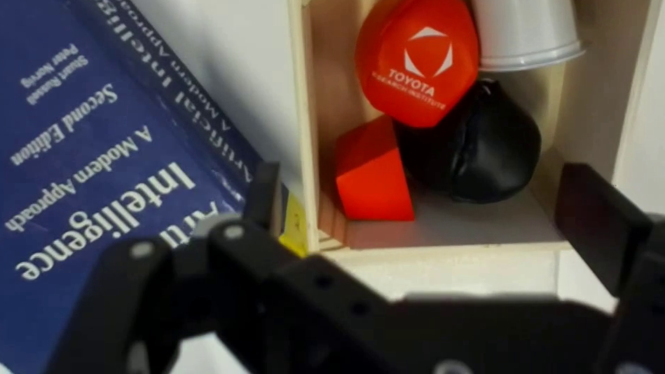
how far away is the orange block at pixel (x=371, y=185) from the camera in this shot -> 23.6 centimetres
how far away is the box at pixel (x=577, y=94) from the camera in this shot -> 24.3 centimetres
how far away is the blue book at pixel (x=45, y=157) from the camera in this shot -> 22.9 centimetres
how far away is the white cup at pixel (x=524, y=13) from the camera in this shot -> 20.6 centimetres
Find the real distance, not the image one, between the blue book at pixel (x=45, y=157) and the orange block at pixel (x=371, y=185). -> 14.7 centimetres
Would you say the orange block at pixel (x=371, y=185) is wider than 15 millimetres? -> yes
